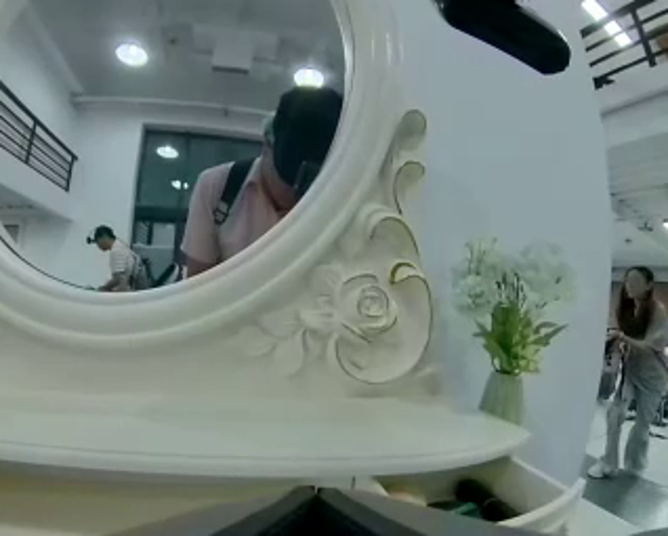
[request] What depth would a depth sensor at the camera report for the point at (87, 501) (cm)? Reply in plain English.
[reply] 17.9 cm.
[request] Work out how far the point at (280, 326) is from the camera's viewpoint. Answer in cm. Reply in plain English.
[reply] It's roughly 29.4 cm from the lens.
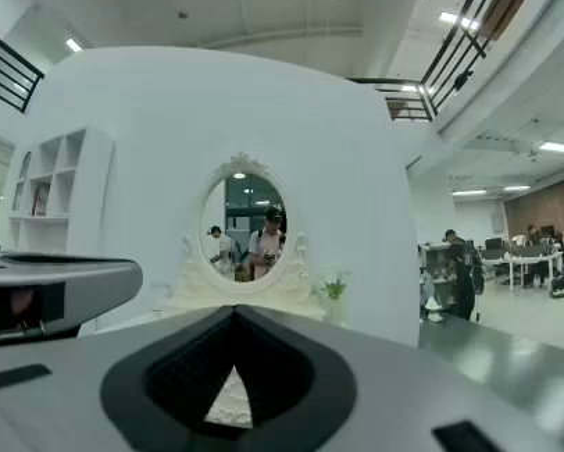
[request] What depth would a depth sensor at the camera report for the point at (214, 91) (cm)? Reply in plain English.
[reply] 114.9 cm.
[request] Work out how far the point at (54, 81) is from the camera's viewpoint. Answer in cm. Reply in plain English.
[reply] It's roughly 118.1 cm from the lens.
